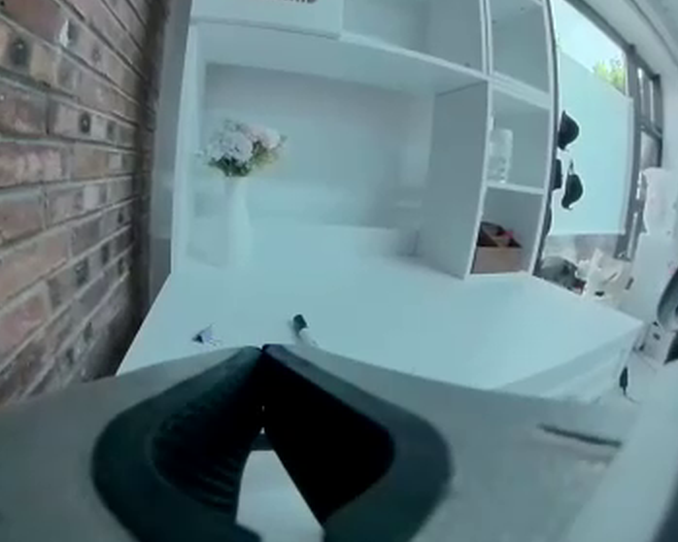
Between the spot at [20, 26] and the spot at [319, 298], which is nearer the lens?
spot at [20, 26]
Between the spot at [14, 239] and the spot at [0, 101], which is nearer the lens?
spot at [0, 101]
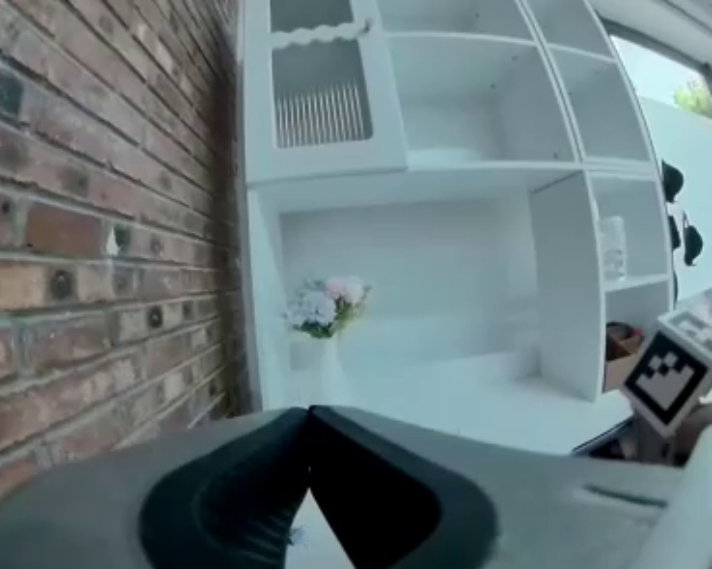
Between the spot at [496, 425] and the spot at [105, 292], which is nearer the lens?
spot at [105, 292]
Between the spot at [548, 450] and the spot at [83, 37], which is nearer the lens?
spot at [83, 37]
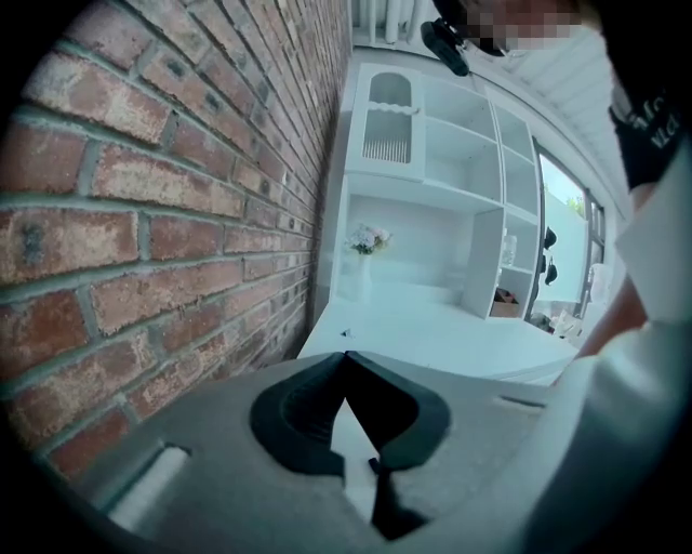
Between the spot at [241, 379] and the spot at [466, 202], which is nearer the lens?
spot at [241, 379]
Between the spot at [223, 202] and the spot at [303, 315], which is nearer the lens?
spot at [223, 202]
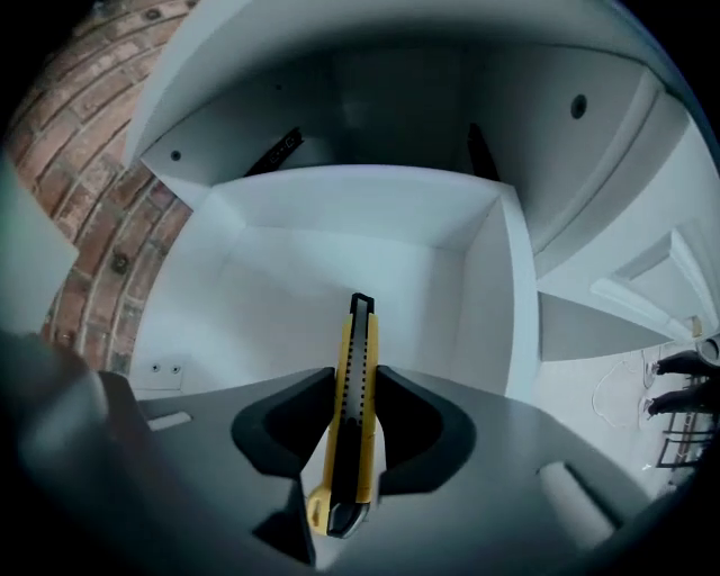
Between the spot at [516, 305] and the spot at [279, 333], which is nearer the lens?
spot at [516, 305]
Between the spot at [329, 306] and the spot at [304, 231], which is nearer the lens?
spot at [329, 306]
